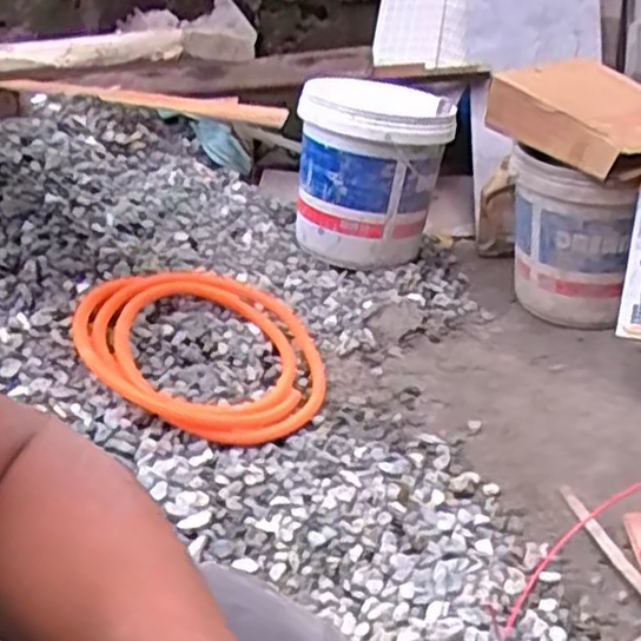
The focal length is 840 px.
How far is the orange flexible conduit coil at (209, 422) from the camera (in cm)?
137.8
